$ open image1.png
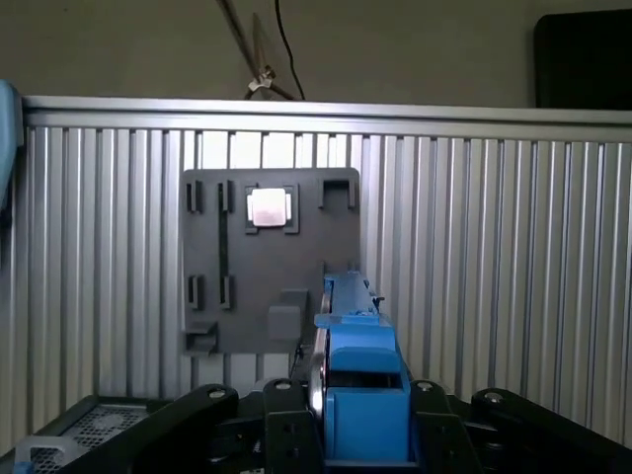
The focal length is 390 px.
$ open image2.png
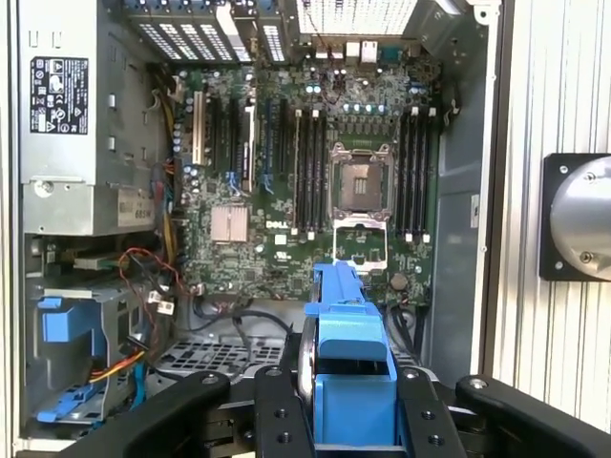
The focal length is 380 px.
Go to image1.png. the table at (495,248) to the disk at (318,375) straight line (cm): 40.7
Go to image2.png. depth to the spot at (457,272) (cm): 37.7
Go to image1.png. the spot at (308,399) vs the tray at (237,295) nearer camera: spot at (308,399)
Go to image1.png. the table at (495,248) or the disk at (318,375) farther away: table
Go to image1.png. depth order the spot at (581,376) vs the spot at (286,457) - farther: spot at (581,376)
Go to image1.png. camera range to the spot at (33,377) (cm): 46.2
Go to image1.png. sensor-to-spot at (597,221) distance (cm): 46.1
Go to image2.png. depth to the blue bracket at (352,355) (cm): 10.8
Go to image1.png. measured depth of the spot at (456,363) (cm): 45.8
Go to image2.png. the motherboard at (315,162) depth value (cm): 46.1
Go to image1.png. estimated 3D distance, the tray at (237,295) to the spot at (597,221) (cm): 43.5
